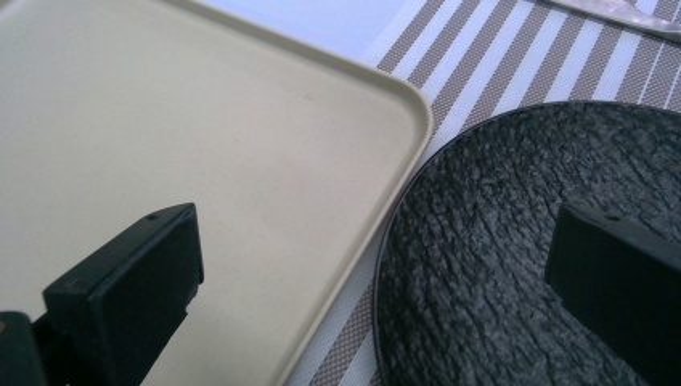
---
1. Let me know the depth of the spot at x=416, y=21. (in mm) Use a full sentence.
The range from the camera to the spot at x=416, y=21 is 244 mm.
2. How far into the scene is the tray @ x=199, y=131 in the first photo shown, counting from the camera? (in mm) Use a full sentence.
In camera coordinates, the tray @ x=199, y=131 in the first photo shown has a depth of 223 mm.
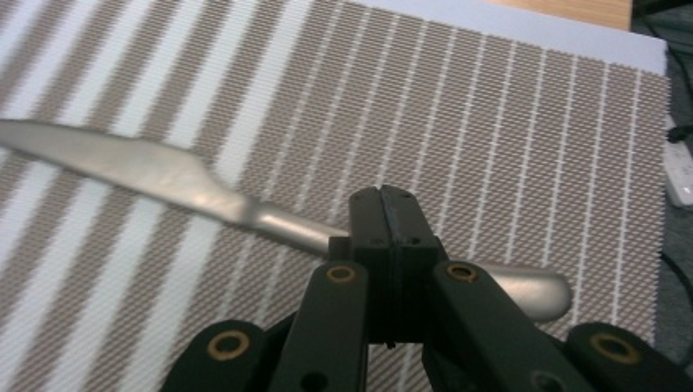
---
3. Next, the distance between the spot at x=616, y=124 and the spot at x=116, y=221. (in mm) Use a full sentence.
distance from the spot at x=616, y=124 to the spot at x=116, y=221 is roughly 198 mm
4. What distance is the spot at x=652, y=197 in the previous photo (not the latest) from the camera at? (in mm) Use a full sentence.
From the lens, the spot at x=652, y=197 in the previous photo (not the latest) is about 166 mm away.
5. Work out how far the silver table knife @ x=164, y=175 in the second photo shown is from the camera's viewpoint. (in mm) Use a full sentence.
Relative to the camera, the silver table knife @ x=164, y=175 in the second photo shown sits at a depth of 132 mm.
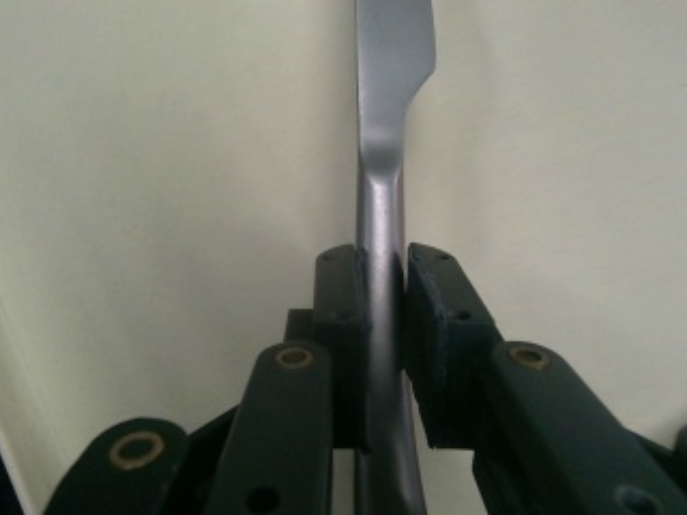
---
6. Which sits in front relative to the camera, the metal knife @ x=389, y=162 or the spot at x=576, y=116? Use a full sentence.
Comparing how far the metal knife @ x=389, y=162 and the spot at x=576, y=116 are from the camera, the nearer is the metal knife @ x=389, y=162.
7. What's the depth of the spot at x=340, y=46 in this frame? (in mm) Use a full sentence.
From the lens, the spot at x=340, y=46 is about 162 mm away.
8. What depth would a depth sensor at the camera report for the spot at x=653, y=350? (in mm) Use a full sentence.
From where the picture was taken, the spot at x=653, y=350 is about 134 mm away.
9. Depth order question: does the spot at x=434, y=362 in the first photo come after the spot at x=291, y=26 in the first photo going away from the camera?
No.
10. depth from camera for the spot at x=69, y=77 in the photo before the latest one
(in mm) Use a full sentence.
The camera sees the spot at x=69, y=77 in the photo before the latest one at a depth of 144 mm.
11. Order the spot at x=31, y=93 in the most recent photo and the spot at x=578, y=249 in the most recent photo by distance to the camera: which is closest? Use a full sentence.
Of the spot at x=31, y=93 in the most recent photo and the spot at x=578, y=249 in the most recent photo, the one in front from the camera's view is the spot at x=578, y=249 in the most recent photo.
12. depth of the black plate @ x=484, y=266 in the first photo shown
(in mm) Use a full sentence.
The scene depth at the black plate @ x=484, y=266 in the first photo shown is 161 mm.
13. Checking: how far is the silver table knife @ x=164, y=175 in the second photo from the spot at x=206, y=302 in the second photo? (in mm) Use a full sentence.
From the silver table knife @ x=164, y=175 in the second photo to the spot at x=206, y=302 in the second photo it is 50 mm.
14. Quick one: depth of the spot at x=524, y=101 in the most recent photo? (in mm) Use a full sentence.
Relative to the camera, the spot at x=524, y=101 in the most recent photo sits at a depth of 151 mm.
